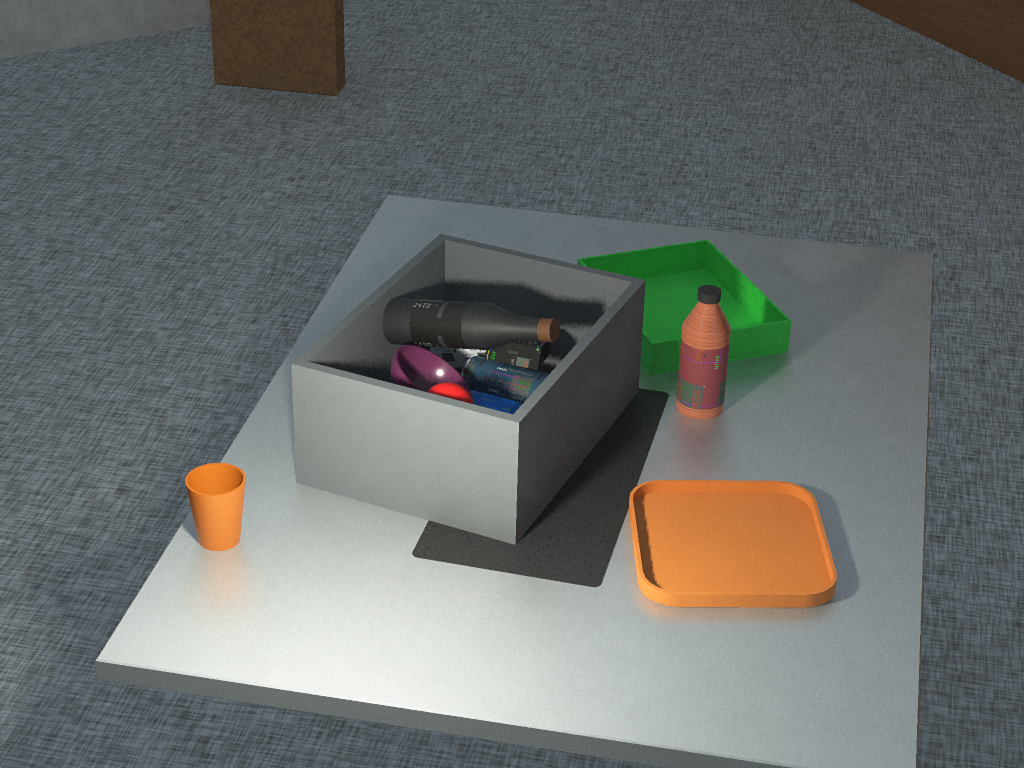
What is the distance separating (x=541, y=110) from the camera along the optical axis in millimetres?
5196

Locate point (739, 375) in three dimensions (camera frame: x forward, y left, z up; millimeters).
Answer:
(2634, -313, 12)

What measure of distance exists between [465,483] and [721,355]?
1.404ft

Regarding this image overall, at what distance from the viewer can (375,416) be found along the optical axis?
7.458ft

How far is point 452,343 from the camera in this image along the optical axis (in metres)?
2.421

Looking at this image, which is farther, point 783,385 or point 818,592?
point 783,385

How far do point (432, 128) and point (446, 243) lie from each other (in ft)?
8.295

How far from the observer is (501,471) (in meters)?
2.230

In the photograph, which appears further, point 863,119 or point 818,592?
point 863,119

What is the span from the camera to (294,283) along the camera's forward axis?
4288mm

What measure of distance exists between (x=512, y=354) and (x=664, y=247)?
1.639 ft

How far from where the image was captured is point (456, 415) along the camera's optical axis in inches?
87.41

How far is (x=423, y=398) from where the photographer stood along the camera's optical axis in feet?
7.315

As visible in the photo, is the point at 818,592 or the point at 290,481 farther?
the point at 290,481

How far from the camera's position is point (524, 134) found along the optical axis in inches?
198.83

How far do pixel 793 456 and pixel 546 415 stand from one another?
1.237 feet

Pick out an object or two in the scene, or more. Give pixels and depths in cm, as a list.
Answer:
- cup (217, 504): 220.5 cm
- bottle (704, 357): 248.3 cm

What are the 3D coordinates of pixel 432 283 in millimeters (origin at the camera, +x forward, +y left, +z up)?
(2587, 108, 136)
